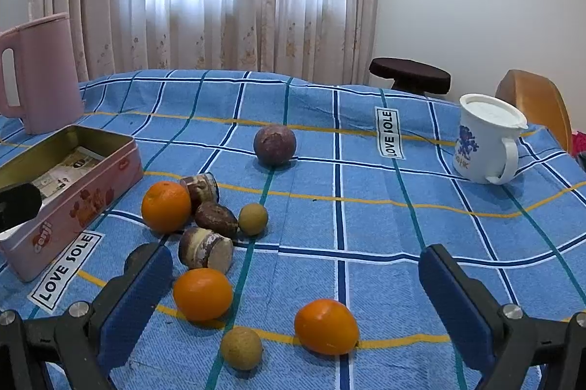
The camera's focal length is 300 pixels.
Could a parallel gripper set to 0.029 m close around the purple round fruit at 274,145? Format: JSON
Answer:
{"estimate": false}
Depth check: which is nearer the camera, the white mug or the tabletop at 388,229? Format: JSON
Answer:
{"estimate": "tabletop"}
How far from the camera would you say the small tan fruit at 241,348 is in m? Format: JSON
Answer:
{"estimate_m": 0.143}
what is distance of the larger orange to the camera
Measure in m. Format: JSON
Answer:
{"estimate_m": 0.234}
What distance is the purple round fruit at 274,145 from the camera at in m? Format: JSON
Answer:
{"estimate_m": 0.338}
